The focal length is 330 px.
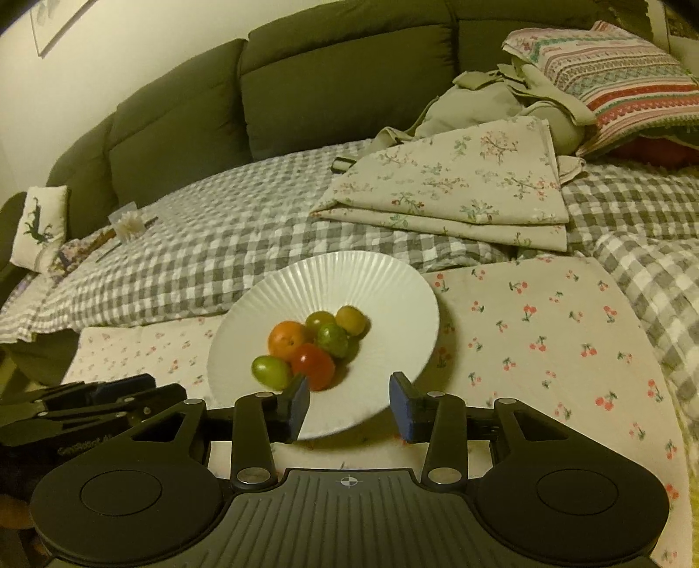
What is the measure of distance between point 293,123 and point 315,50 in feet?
0.691

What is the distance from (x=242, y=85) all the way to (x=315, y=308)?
77.3 centimetres

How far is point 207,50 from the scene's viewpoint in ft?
2.441

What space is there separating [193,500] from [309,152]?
2.525 ft

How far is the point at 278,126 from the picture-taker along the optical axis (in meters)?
0.736

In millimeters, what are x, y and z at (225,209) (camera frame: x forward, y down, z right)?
(517, -159, -216)

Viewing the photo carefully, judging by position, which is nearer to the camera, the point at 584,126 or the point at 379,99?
the point at 584,126

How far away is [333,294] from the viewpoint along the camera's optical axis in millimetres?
338

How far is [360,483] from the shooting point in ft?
0.183

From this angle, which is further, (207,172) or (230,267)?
(207,172)

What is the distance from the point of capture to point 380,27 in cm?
57.1

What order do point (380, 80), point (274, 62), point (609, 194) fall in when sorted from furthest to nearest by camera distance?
point (274, 62) > point (380, 80) > point (609, 194)

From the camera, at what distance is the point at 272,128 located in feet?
2.445

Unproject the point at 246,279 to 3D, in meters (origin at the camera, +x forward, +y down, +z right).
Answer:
(0.381, -0.028, -0.127)

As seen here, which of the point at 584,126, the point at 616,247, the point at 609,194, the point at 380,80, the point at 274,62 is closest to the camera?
the point at 616,247

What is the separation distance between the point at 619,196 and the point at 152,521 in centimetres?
47.1

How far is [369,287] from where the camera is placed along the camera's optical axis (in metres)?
0.322

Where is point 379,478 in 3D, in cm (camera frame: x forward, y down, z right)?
(5.7, 3.4, 0.6)

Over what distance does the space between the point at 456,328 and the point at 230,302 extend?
0.866ft

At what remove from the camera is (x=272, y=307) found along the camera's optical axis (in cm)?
33.9

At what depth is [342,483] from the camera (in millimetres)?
55

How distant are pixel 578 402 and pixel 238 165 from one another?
35.92 inches
